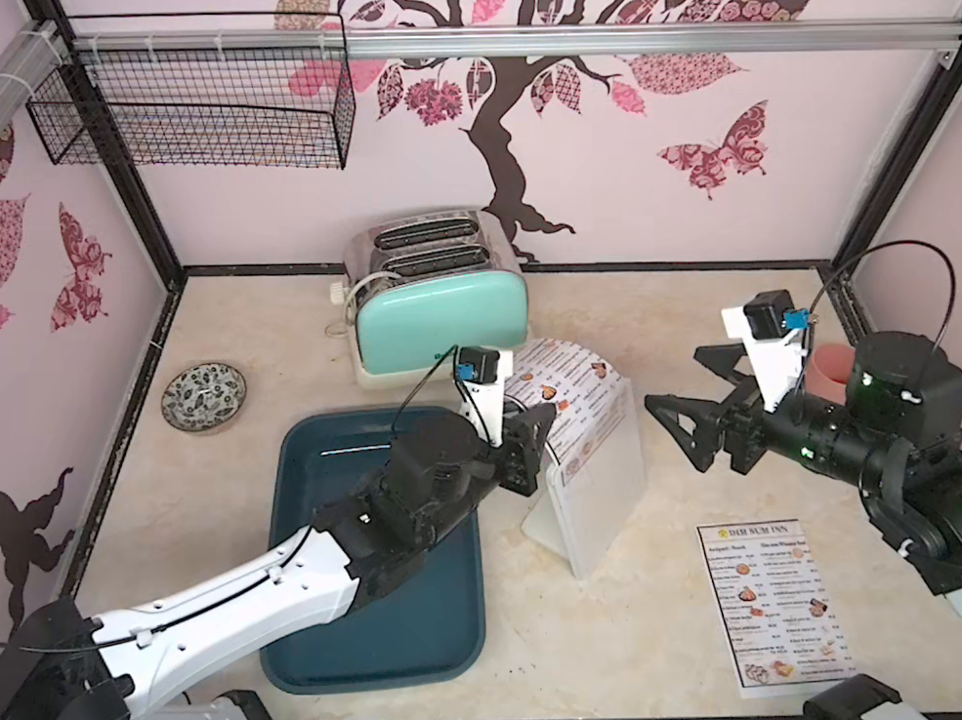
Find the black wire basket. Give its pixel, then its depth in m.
(174, 93), 0.971 m
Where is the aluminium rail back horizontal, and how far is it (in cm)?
(309, 31), 94.1 cm
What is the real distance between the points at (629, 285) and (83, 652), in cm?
97.2
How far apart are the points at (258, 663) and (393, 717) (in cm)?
16.4
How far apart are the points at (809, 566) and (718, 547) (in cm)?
11.3
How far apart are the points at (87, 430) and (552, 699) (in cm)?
67.7
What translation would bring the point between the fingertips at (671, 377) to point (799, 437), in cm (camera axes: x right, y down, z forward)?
7.5, 4.2, -10.1
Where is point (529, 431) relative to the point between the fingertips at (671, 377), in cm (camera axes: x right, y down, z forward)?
-13.1, 5.5, 2.6
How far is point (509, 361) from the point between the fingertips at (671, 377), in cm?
15.2
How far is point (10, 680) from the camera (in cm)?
42.9
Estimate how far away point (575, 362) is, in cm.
81.2
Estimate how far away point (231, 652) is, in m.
0.49
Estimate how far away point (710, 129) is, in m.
1.09
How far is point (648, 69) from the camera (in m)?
1.02
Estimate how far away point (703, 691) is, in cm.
81.0
